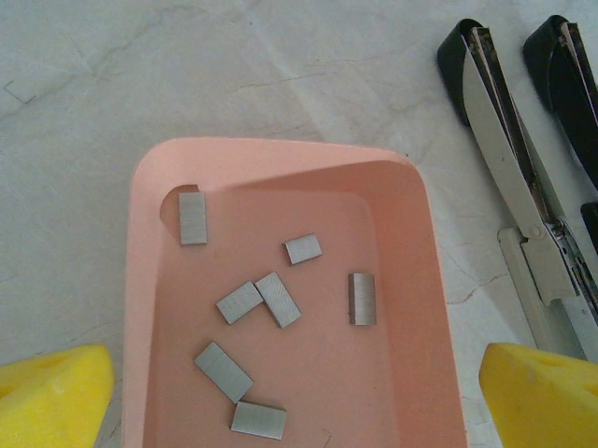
Please determine whether the salmon-pink tray seen at column 281, row 154 is closer to the camera than the stapler seen at column 509, row 168.
Yes

Find the distance between pixel column 166, row 34 and the salmon-pink tray seen at column 281, row 154. Report lengths in cm.
Around 11 cm

Estimate depth: pixel column 531, row 77. Report lengths in cm.
Around 28 cm

